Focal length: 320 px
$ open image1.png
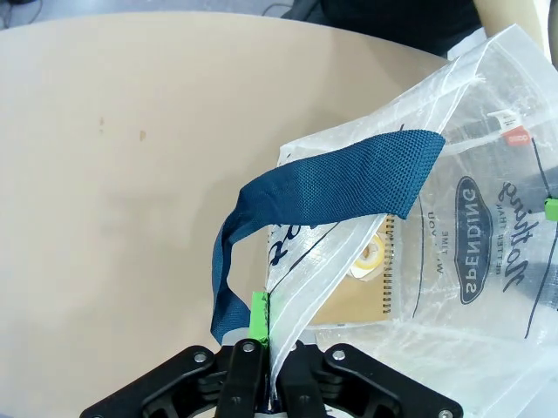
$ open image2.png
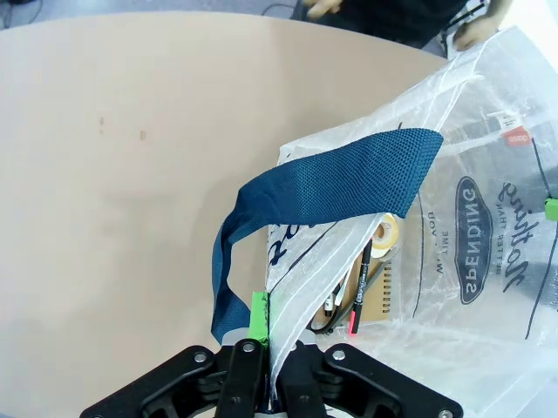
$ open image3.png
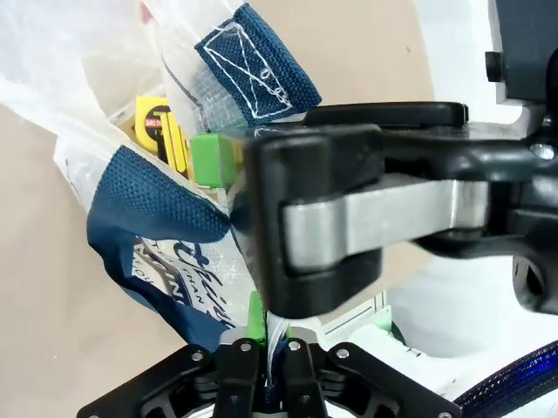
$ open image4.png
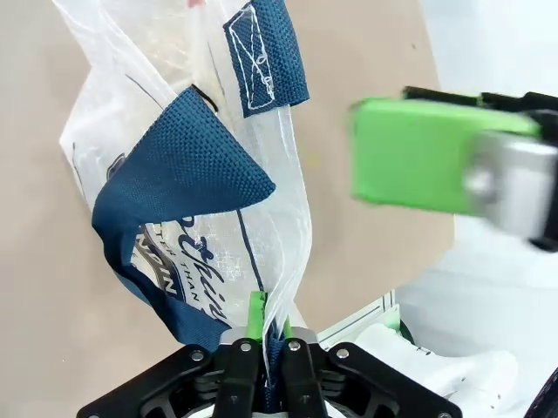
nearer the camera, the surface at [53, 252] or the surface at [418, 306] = the surface at [53, 252]
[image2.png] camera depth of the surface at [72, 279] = 330 millimetres
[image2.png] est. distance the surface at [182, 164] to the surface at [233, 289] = 166 millimetres
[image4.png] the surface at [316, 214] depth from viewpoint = 460 millimetres
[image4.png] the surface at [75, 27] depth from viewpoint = 261 millimetres
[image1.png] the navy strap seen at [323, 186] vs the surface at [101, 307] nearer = the navy strap seen at [323, 186]
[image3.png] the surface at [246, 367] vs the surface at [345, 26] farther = the surface at [345, 26]
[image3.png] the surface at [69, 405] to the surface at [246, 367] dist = 423 millimetres
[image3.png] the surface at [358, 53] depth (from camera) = 463 millimetres
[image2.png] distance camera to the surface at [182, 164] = 364 millimetres
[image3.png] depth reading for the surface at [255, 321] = 119 millimetres
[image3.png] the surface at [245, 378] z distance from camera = 85 millimetres
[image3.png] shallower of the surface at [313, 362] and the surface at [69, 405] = the surface at [313, 362]
